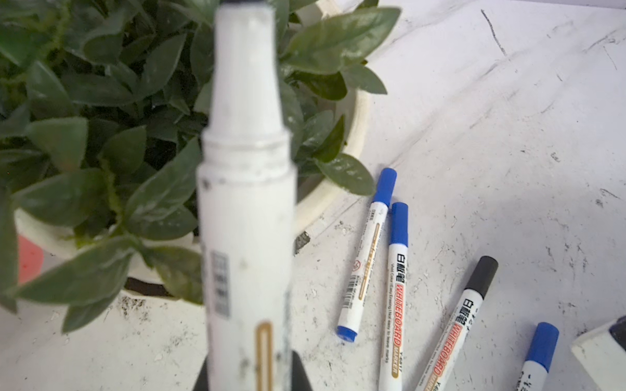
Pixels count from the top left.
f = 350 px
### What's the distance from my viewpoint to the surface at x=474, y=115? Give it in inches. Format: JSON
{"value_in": 15.5}

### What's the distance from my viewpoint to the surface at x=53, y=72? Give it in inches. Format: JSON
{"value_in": 3.5}

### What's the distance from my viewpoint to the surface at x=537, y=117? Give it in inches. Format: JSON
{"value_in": 16.7}

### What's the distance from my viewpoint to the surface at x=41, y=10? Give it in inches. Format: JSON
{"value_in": 3.1}

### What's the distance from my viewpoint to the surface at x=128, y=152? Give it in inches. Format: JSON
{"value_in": 3.7}

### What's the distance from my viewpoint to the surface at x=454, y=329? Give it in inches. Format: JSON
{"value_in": 11.0}

